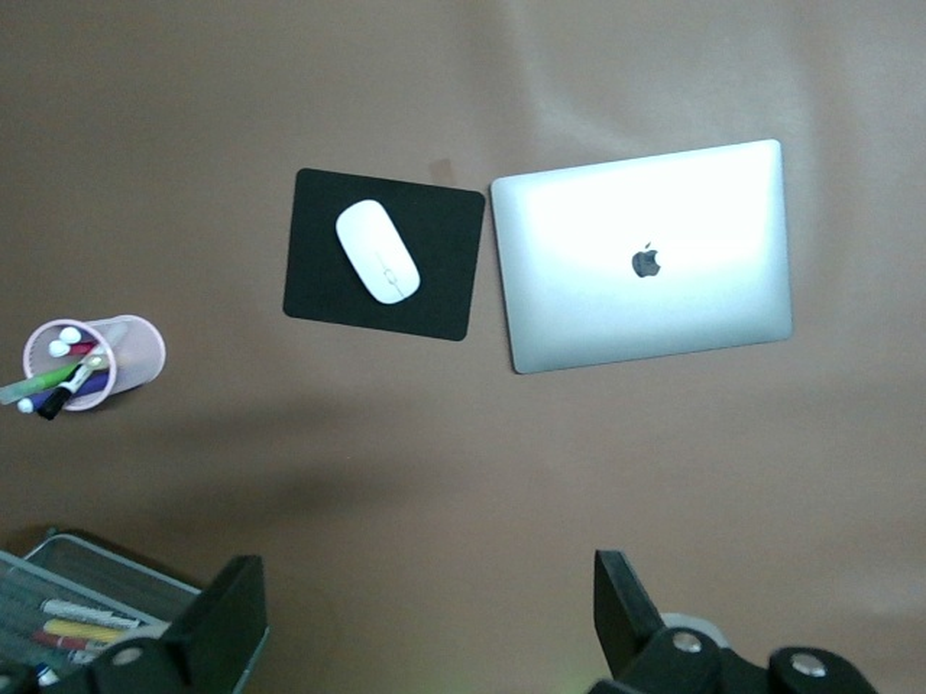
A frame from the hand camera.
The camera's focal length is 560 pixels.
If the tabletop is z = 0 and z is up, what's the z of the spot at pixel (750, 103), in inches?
Its height is 0.0 in.
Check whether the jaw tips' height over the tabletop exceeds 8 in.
yep
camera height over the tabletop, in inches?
It's 24.3 in up.
